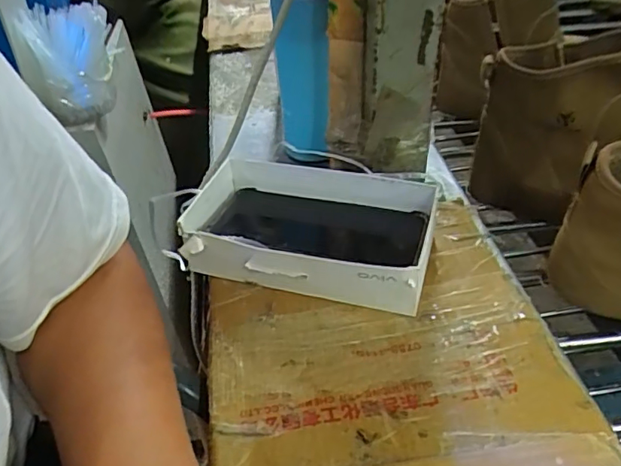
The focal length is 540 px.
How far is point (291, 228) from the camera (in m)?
0.409
